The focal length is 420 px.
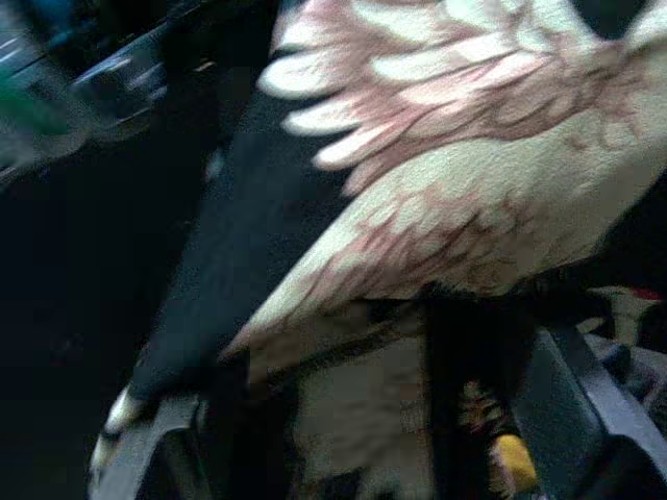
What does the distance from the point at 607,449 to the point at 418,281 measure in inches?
1.52

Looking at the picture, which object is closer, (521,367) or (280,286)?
(280,286)

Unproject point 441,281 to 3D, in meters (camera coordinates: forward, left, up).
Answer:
(0.077, -0.019, -0.007)

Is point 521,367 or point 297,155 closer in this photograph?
point 297,155

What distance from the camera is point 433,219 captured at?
0.216 ft

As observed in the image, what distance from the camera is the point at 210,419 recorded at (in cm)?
6.9

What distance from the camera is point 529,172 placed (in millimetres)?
67

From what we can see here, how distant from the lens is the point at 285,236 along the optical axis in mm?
65

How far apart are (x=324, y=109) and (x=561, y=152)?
0.126ft

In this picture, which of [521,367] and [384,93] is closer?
[384,93]

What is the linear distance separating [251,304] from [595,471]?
0.201ft

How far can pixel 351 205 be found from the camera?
0.065 m

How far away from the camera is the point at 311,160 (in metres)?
0.064

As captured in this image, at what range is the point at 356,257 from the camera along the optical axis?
66 millimetres

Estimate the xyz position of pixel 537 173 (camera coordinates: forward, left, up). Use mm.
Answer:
(67, -32, 12)

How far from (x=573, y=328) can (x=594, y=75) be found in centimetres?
4.4

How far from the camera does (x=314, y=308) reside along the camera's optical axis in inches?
2.67

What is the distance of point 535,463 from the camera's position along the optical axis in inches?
3.27

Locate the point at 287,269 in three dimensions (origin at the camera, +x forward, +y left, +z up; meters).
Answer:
(0.066, 0.007, -0.004)
